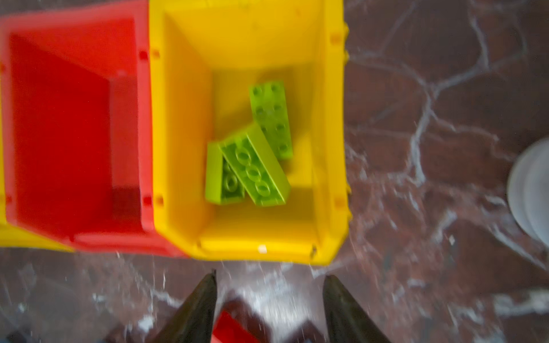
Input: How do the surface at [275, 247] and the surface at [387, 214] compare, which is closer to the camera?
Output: the surface at [275, 247]
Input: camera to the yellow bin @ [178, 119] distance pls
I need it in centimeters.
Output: The camera is 14 centimeters from the yellow bin @ [178, 119].
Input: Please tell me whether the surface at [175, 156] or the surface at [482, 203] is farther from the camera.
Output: The surface at [482, 203], I'd say.
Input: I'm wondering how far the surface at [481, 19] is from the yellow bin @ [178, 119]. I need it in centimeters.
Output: I'd say 27 centimeters.
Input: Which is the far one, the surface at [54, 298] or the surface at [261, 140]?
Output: My answer is the surface at [54, 298].
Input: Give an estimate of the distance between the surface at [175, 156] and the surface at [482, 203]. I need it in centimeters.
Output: Best guess: 26 centimeters.
